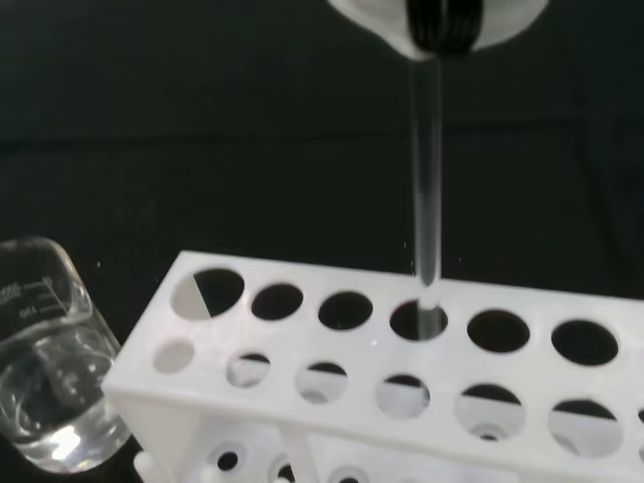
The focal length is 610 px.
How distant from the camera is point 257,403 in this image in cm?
21.3

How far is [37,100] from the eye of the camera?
0.588m

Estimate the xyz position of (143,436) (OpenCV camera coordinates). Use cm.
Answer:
(-7.3, 7.8, 25.0)

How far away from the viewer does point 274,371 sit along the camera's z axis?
0.222 meters

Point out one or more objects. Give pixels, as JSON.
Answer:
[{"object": "white test tube rack", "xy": [333, 372]}]

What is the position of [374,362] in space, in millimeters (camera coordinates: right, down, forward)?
(18, 43, 218)

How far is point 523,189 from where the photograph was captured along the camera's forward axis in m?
0.404

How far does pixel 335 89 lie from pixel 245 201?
152 millimetres

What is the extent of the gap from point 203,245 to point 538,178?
0.744 feet

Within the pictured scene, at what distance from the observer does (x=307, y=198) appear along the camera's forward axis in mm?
429

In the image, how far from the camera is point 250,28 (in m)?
0.635

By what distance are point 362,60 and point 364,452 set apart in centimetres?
37.8

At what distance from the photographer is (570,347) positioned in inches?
12.35

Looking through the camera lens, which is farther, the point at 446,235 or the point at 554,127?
the point at 554,127

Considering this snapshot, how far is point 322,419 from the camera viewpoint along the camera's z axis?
205mm

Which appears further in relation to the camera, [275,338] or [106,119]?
[106,119]

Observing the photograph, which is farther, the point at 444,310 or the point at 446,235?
the point at 446,235

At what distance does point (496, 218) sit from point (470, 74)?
177 mm
